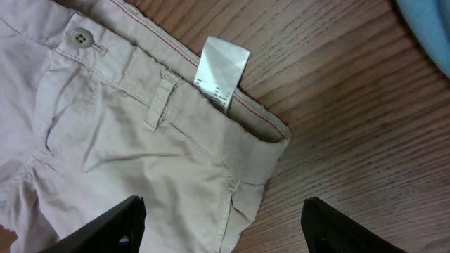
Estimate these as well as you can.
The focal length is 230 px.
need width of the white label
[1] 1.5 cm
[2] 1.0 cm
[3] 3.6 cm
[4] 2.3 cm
3
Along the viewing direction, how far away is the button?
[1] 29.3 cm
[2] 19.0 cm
2
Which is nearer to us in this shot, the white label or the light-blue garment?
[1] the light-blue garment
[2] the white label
1
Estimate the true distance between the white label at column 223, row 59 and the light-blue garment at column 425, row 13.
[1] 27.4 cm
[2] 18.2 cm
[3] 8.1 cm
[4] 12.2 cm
4
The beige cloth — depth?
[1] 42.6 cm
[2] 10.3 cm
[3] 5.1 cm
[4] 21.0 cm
4
